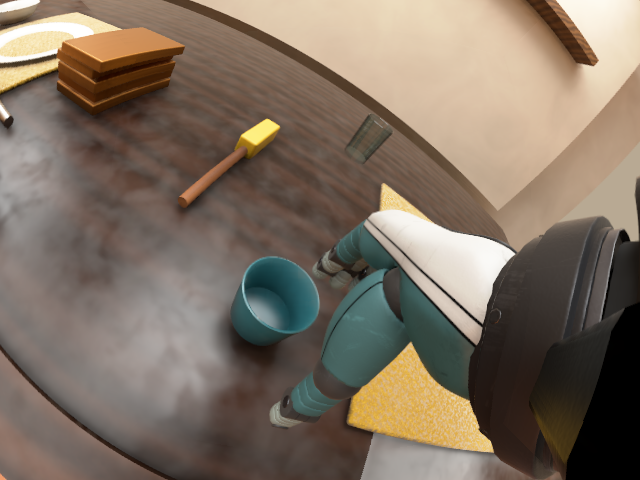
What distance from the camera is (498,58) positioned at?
32.52 inches

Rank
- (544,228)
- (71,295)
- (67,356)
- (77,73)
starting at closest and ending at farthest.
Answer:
(67,356), (71,295), (77,73), (544,228)

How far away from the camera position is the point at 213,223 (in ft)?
0.942

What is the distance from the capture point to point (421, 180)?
805mm

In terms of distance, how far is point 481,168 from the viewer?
1.179 meters

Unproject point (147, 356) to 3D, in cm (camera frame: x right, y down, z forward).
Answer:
(-13.7, 9.3, 17.1)

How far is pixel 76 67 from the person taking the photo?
0.214 metres

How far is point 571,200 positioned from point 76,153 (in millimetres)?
2530

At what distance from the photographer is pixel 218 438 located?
0.162 metres

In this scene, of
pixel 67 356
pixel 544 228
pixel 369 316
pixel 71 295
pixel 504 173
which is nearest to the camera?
pixel 369 316

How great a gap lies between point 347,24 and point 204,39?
634 millimetres

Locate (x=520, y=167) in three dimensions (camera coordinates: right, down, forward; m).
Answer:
(1.039, -0.376, 1.103)

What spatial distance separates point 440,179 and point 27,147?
1.155 meters

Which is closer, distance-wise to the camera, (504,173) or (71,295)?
(71,295)

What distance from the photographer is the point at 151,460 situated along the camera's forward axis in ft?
0.402

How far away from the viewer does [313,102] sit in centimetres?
71.4

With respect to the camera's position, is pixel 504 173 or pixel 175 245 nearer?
pixel 175 245

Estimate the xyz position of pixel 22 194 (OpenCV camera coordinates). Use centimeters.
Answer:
(-31.1, -4.7, 15.6)

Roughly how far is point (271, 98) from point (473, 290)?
25.53 inches

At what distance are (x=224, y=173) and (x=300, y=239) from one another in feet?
0.450

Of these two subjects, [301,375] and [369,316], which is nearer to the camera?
[369,316]

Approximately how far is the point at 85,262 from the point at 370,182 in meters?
0.527

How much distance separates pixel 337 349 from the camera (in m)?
0.093
